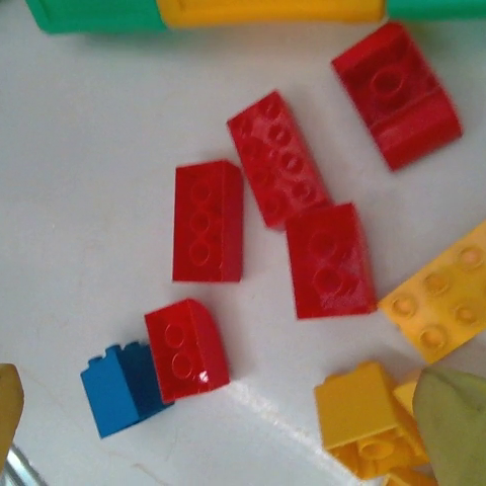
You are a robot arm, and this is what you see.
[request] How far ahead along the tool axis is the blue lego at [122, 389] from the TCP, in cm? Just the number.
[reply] 8.6
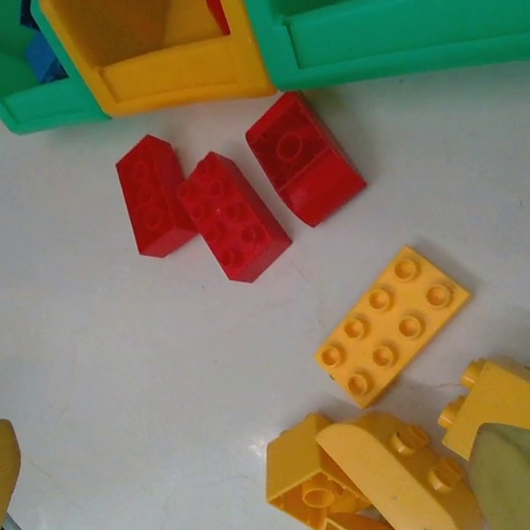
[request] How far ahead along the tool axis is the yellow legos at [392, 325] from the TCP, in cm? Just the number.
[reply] 8.8
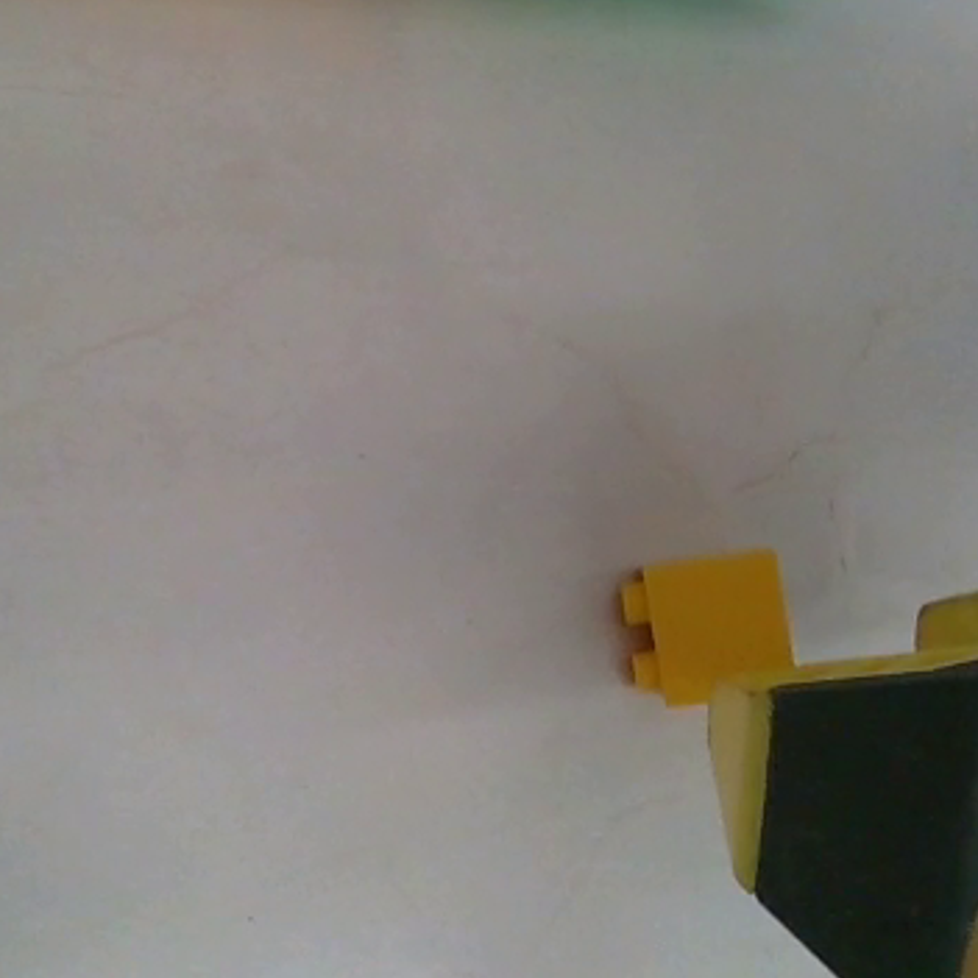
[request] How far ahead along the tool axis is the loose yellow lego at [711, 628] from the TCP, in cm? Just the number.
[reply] 14.1
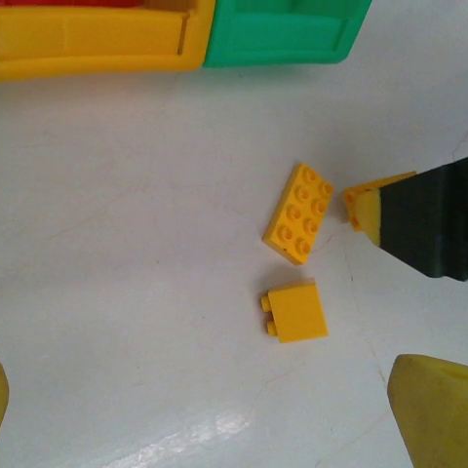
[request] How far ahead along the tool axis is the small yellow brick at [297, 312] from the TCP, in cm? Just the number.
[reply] 11.6
